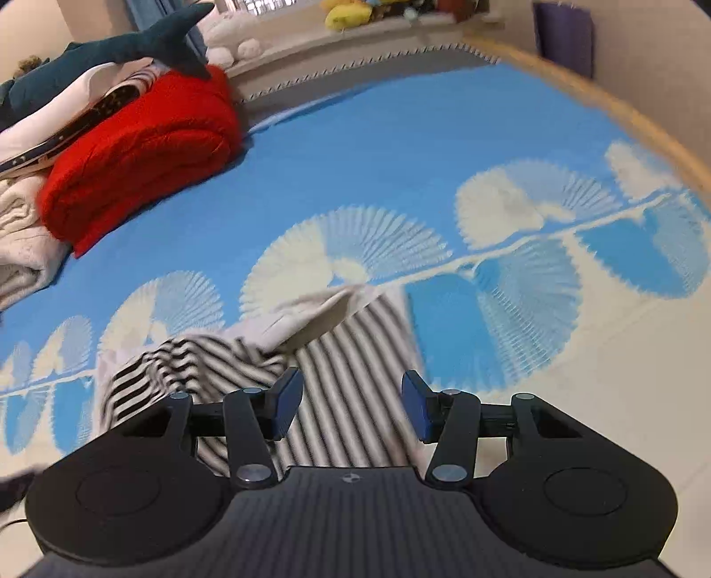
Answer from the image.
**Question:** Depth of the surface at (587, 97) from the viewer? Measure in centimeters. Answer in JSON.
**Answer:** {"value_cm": 51.9}

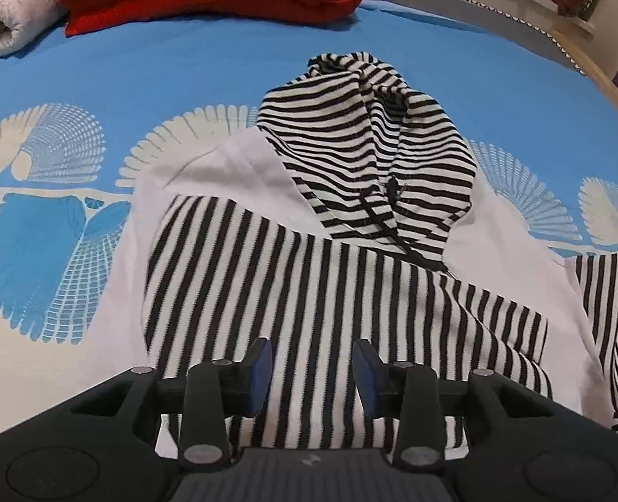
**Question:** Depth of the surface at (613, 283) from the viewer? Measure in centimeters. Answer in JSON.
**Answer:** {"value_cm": 31.2}

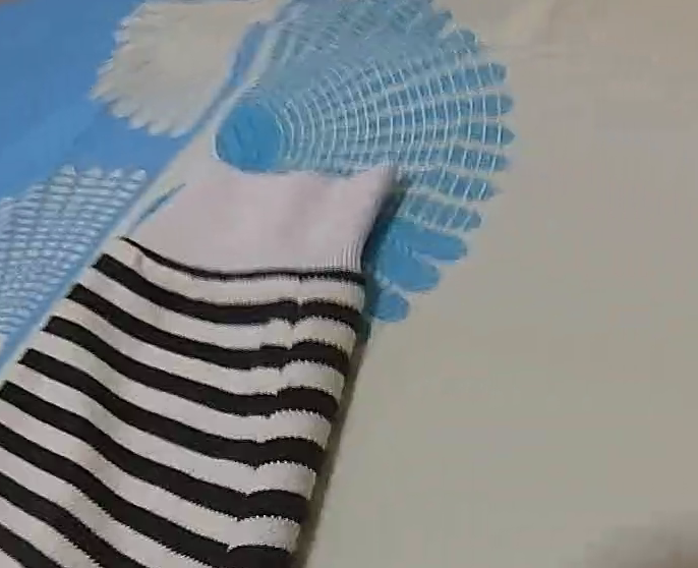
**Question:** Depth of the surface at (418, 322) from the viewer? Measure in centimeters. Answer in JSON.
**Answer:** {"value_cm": 22.6}

